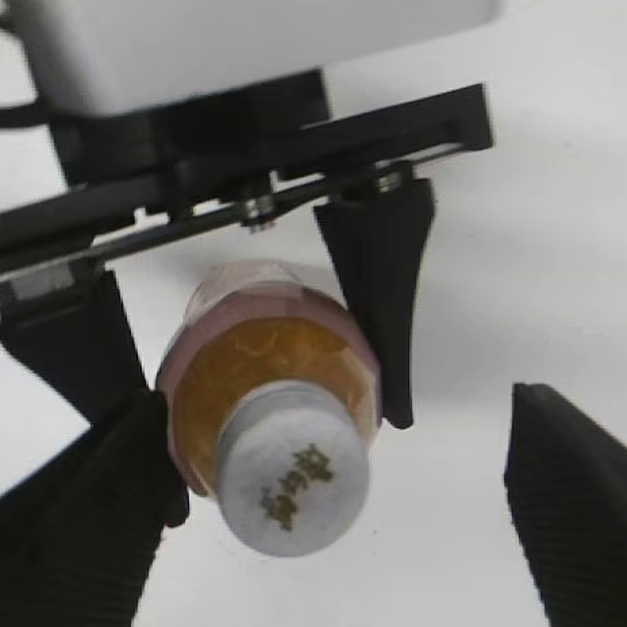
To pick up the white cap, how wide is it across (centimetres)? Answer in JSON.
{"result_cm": 2.8}
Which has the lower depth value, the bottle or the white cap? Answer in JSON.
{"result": "white cap"}
